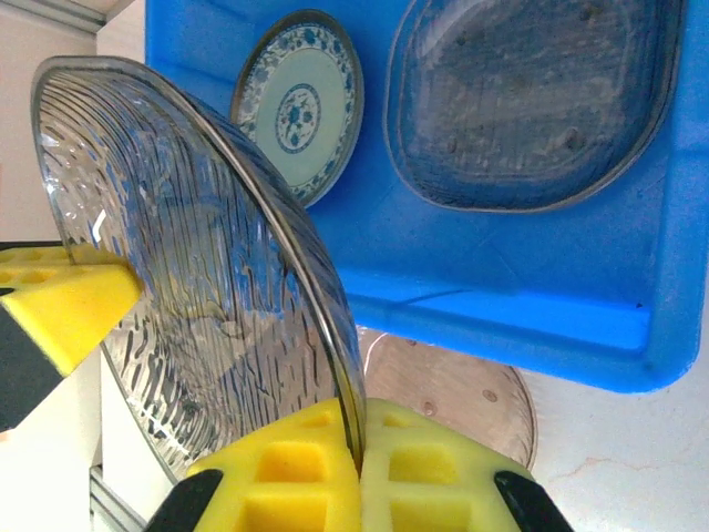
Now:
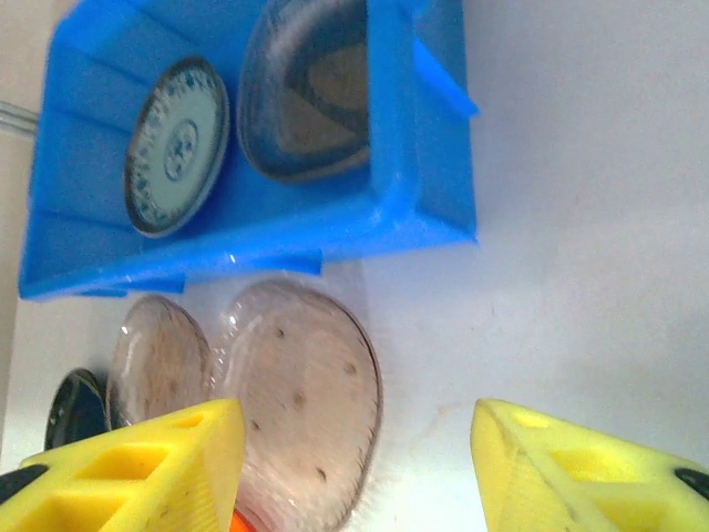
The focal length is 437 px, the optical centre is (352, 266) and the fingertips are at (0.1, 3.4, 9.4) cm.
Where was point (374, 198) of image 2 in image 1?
[651, 372]
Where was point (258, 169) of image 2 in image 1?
[409, 183]
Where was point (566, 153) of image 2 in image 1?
out of view
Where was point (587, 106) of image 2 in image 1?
out of view
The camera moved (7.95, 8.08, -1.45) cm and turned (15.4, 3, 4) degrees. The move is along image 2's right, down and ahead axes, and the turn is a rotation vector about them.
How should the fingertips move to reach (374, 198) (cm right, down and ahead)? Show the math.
Same point in image 1: (651, 372)
Lens distortion: small
Corrected for the turn = (651, 372) rotated by (-15.4, -3, -4) degrees = (658, 479)
Disparity in x = 658 - 374 = 284 px
Pixels from centre = 658 - 352 = 306 px
Depth = (focal length * move right - pixels from centre * move ahead) / disparity = (437 * 7.95 - 306 * (-1.45)) / 284 = (3474.15 - (-443.7)) / 284 = 3917.85 / 284 = 13.8 cm
Right of the camera = (x - centre x) * depth / focal length = (374 - 352) * 13.8 / 437 = 0.7 cm
Down from the camera = (y - centre y) * depth / focal length = (198 - 266) * 13.8 / 437 = -2.1 cm
From the fingertips = (right, down, depth) - fingertips = (0.7, -2.1, 13.8) - (0.1, 3.4, 9.4) = (0.6, -5.5, 4.4) cm
Between the fingers? no
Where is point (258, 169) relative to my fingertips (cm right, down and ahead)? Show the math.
Same point in image 1: (409, 183)
Lens distortion: small
Corrected for the turn = (409, 183) rotated by (-15.4, -3, -4) degrees = (383, 299)
Disparity in y = 299 - 169 = 130 px
Pixels from centre = 299 - 266 = 33 px
Depth = (focal length * move down - pixels from centre * move ahead) / disparity = (437 * 8.08 - 33 * (-1.45)) / 130 = (3530.96 - (-47.85)) / 130 = 3578.81 / 130 = 27.5 cm
Right of the camera = (x - centre x) * depth / focal length = (258 - 352) * 27.5 / 437 = -5.9 cm
Down from the camera = (y - centre y) * depth / focal length = (169 - 266) * 27.5 / 437 = -6.1 cm
From the fingertips = (right, down, depth) - fingertips = (-5.9, -6.1, 27.5) - (0.1, 3.4, 9.4) = (-6.0, -9.5, 18.1) cm
Between the fingers? no
